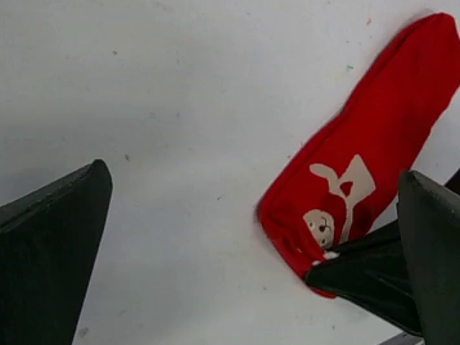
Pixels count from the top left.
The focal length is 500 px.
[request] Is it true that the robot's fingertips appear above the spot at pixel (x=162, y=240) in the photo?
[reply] Yes.
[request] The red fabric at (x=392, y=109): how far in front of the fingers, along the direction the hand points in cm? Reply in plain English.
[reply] That'd be 15.6 cm.
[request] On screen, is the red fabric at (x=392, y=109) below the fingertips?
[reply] No.
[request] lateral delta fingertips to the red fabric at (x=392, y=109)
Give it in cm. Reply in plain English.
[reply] Approximately 9.1 cm right.
